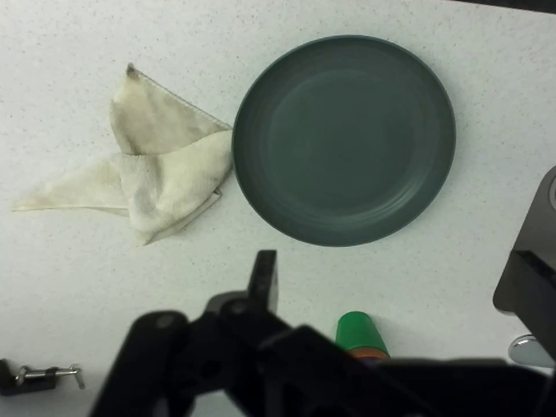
- how far the spot at pixel (26, 335) from the cups seen at (359, 333)
(in centimeters)
- 49cm.
- I wonder if the cups seen at (359, 333) is further away from the camera than the spot at pixel (238, 362). Reply YES or NO.
- YES.
- what depth is the spot at pixel (493, 26) at
(in centimeters)
- 44cm.
- Is the spot at pixel (26, 335) less than 100cm from the camera? Reply YES or NO.
- YES.
- distance camera the spot at pixel (428, 160)
(in centimeters)
- 50cm.
